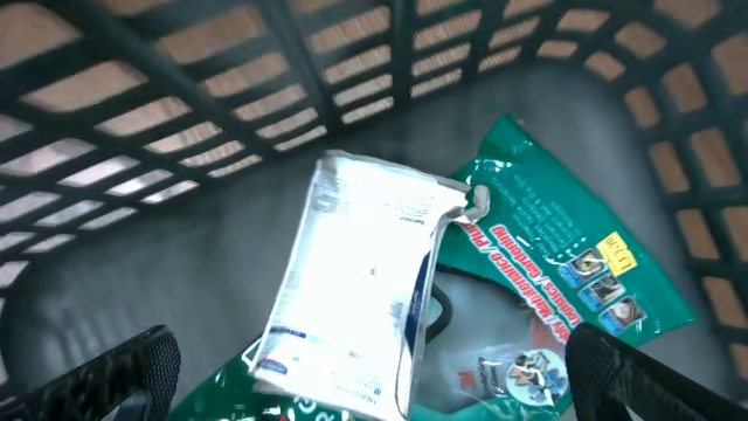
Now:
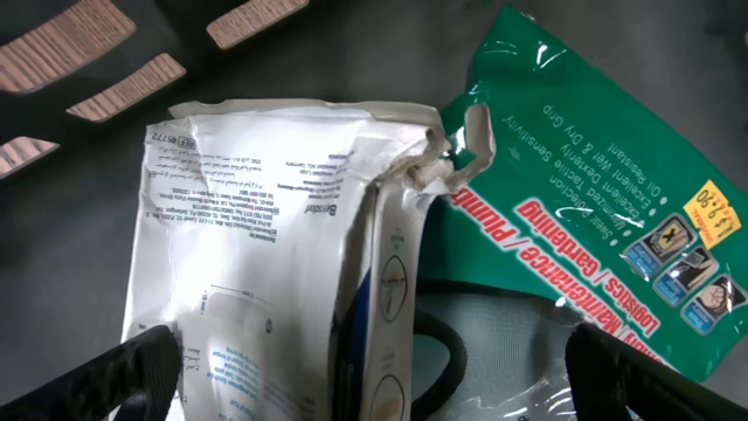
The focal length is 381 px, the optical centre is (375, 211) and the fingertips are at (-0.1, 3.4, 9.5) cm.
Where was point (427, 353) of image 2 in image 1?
[432, 306]
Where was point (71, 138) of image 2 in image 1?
[268, 157]
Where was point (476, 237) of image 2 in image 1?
[466, 242]
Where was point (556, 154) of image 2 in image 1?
[519, 202]
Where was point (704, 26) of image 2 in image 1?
[628, 138]
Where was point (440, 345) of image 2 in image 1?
[437, 303]
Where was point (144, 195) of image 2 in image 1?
[311, 196]
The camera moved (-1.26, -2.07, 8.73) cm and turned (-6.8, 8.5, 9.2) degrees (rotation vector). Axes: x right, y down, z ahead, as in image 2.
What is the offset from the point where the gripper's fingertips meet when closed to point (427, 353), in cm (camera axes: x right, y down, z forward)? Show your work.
Same point in image 1: (432, 306)
Lens distortion: small
Without the rotation = (432, 306) rotated by (6.8, -8.5, -9.2) degrees = (385, 253)
Parallax in y = 253 - 353 = -100 px
Pixels from centre = 253 - 211 = 42 px
Depth = (focal length × move down - pixels from centre × move ahead) / parallax = (381 × (-2.07) - 42 × 8.73) / (-100) = (-788.67 - 366.66) / (-100) = -1155.33 / (-100) = 11.6 cm
Right of the camera = (x - centre x) × depth / focal length = (427 - 375) × 11.6 / 381 = 1.6 cm
Down from the camera = (y - centre y) × depth / focal length = (353 - 211) × 11.6 / 381 = 4.3 cm
From the fingertips = (right, down, depth) - fingertips = (1.6, 4.3, 11.6) - (-0.1, 3.4, 9.5) = (1.7, 0.9, 2.1) cm
Would closing now pinch that exact spot? maybe
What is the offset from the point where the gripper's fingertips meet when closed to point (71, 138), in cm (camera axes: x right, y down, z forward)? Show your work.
Same point in image 1: (268, 157)
Lens distortion: small
Without the rotation = (268, 157) rotated by (6.8, -8.5, -9.2) degrees = (189, 130)
Parallax in x = 189 - 71 = 118 px
Pixels from centre = 189 - 375 = -186 px
Depth = (focal length × move right - pixels from centre × move ahead) / parallax = (381 × (-1.26) - (-186) × 8.73) / 118 = (-480.06 - (-1623.78)) / 118 = 1143.72 / 118 = 9.7 cm
Right of the camera = (x - centre x) × depth / focal length = (71 - 375) × 9.7 / 381 = -7.7 cm
Down from the camera = (y - centre y) × depth / focal length = (138 - 211) × 9.7 / 381 = -1.9 cm
From the fingertips = (right, down, depth) - fingertips = (-7.7, -1.9, 9.7) - (-0.1, 3.4, 9.5) = (-7.6, -5.3, 0.2) cm
Would closing now pinch that exact spot? no
